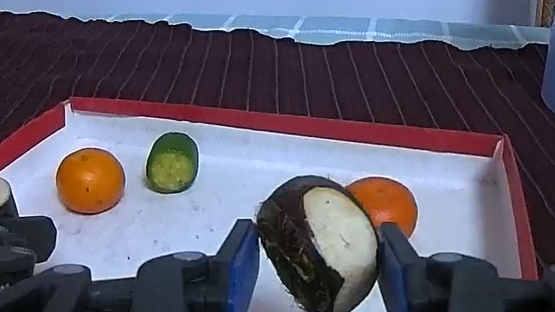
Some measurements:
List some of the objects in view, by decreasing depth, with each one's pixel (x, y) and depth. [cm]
green cucumber piece: [172, 163], 31.6 cm
orange fruit: [90, 180], 29.3 cm
orange fruit: [384, 199], 26.6 cm

